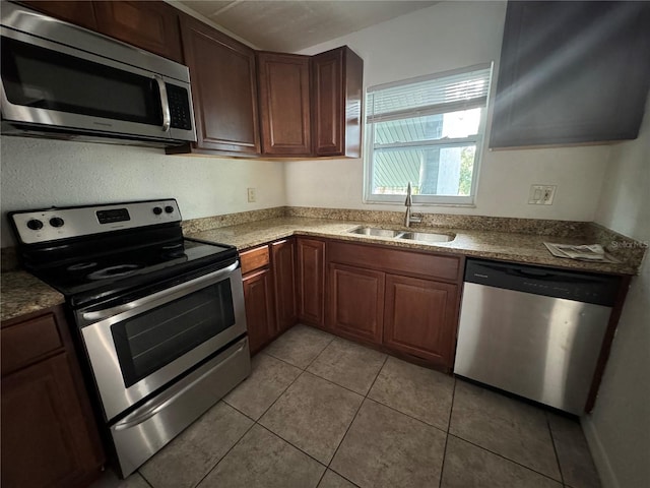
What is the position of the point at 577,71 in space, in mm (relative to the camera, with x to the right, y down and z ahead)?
(1239, -845, 1278)

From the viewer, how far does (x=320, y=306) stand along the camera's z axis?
7.00ft

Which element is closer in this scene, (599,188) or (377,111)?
(599,188)

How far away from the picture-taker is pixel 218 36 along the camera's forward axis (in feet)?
5.27

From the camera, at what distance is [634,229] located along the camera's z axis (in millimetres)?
1175

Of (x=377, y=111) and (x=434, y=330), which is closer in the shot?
(x=434, y=330)

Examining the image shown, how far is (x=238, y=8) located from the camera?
69.6 inches

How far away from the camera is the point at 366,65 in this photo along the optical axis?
210 centimetres

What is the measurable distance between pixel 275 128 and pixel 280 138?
0.26ft

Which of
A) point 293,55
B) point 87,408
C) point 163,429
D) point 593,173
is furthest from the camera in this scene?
point 293,55

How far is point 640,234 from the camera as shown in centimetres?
113

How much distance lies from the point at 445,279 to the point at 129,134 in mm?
1844

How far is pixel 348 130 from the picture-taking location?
203 cm

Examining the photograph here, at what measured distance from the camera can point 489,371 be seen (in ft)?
5.09

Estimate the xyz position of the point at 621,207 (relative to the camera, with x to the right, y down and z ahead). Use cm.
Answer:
(149, -18, 131)

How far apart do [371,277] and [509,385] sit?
1004 mm

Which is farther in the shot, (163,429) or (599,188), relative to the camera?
(599,188)

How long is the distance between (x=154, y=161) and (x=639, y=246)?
8.49 ft

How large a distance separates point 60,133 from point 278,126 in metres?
1.25

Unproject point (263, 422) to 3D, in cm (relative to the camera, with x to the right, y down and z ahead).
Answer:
(-34, 98, 143)

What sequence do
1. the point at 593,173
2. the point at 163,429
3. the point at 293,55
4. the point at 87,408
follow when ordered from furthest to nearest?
the point at 293,55, the point at 593,173, the point at 163,429, the point at 87,408

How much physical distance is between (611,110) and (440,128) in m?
0.91

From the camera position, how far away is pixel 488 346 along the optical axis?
4.99ft
